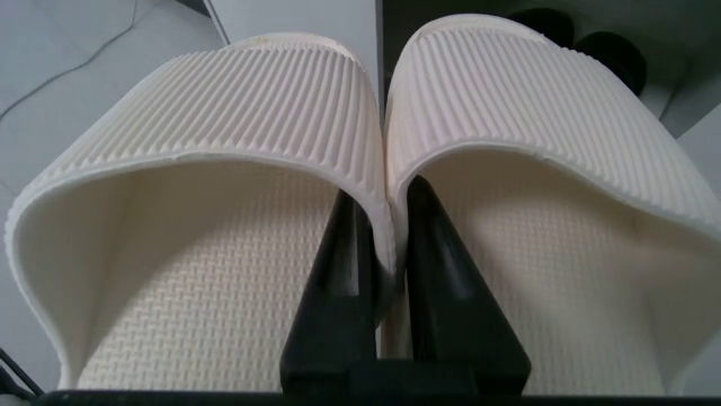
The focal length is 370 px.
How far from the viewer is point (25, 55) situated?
1229mm

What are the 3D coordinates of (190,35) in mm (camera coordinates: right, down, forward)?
(-522, -515, 1163)

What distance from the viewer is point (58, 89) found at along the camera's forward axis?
114.3cm

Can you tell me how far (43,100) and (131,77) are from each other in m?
0.287

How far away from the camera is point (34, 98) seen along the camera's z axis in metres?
1.143

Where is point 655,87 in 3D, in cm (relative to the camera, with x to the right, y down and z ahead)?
(36.0, -13.4, 44.2)

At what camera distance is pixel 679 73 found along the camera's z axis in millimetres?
440

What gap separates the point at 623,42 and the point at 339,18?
0.351m

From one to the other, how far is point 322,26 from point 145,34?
3.536 feet

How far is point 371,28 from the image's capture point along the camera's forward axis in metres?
0.366

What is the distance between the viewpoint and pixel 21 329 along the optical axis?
842 millimetres

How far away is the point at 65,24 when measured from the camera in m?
1.270

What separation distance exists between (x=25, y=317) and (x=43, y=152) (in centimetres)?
47.3

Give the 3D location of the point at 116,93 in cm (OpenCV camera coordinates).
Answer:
(-71.6, -31.6, 110.2)

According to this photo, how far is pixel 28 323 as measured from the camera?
83.9 cm

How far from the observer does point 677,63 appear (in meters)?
0.447
